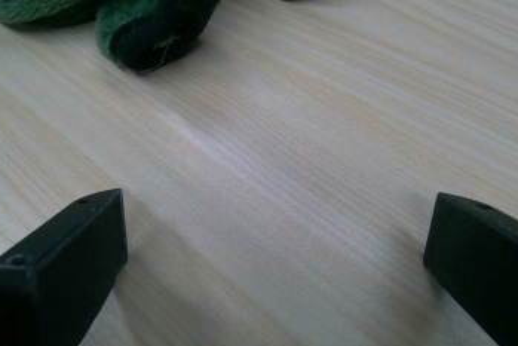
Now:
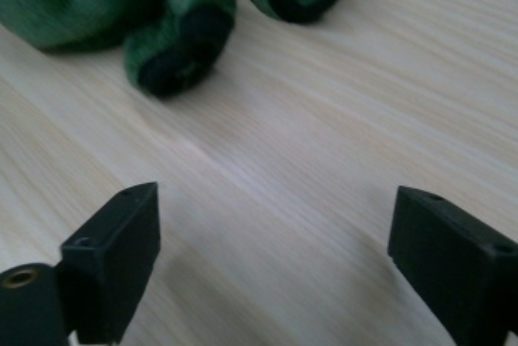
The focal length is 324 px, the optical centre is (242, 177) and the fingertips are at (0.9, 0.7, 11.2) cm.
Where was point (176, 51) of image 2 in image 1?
[154, 18]
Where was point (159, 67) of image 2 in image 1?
[135, 36]
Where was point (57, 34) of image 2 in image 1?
[28, 7]
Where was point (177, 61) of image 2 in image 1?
[155, 30]
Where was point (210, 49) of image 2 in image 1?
[191, 18]
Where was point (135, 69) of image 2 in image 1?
[108, 36]
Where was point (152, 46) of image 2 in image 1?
[128, 13]
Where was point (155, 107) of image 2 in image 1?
[130, 82]
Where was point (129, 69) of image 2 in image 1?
[102, 37]
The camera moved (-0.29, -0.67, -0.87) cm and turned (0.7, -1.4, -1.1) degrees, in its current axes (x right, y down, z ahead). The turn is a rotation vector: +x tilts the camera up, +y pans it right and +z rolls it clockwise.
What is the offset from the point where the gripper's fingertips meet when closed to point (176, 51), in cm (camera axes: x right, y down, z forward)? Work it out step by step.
Same point in image 1: (154, 18)
Lens distortion: small
Without the rotation = (154, 18) rotated by (-0.7, 1.4, 1.1) degrees = (166, 22)
Disparity in y = 22 − 51 = -29 px
Pixels from centre = 22 − 177 = -155 px
Depth = (focal length × move down − pixels from centre × move ahead) ÷ disparity = (324 × (-0.67) − (-155) × (-0.87)) ÷ (-29) = (-217.08 − 134.85) ÷ (-29) = -351.93 ÷ (-29) = 12.1 cm
Right of the camera = (x − centre x) × depth ÷ focal length = (176 − 242) × 12.1 ÷ 324 = -2.5 cm
Down from the camera = (y − centre y) × depth ÷ focal length = (51 − 177) × 12.1 ÷ 324 = -4.7 cm
From the fingertips = (right, down, depth) − fingertips = (-2.5, -4.7, 12.1) − (0.9, 0.7, 11.2) = (-3.4, -5.4, 0.9) cm
Between the fingers? no
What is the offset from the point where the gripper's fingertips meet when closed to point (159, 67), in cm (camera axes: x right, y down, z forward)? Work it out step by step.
Same point in image 1: (135, 36)
Lens distortion: small
Without the rotation = (135, 36) rotated by (-0.7, 1.4, 1.1) degrees = (147, 40)
Disparity in y = 40 − 67 = -27 px
Pixels from centre = 40 − 177 = -137 px
Depth = (focal length × move down − pixels from centre × move ahead) ÷ disparity = (324 × (-0.67) − (-137) × (-0.87)) ÷ (-27) = (-217.08 − 119.19) ÷ (-27) = -336.27 ÷ (-27) = 12.5 cm
Right of the camera = (x − centre x) × depth ÷ focal length = (159 − 242) × 12.5 ÷ 324 = -3.2 cm
Down from the camera = (y − centre y) × depth ÷ focal length = (67 − 177) × 12.5 ÷ 324 = -4.2 cm
From the fingertips = (right, down, depth) − fingertips = (-3.2, -4.2, 12.5) − (0.9, 0.7, 11.2) = (-4.1, -4.9, 1.3) cm
Between the fingers? no
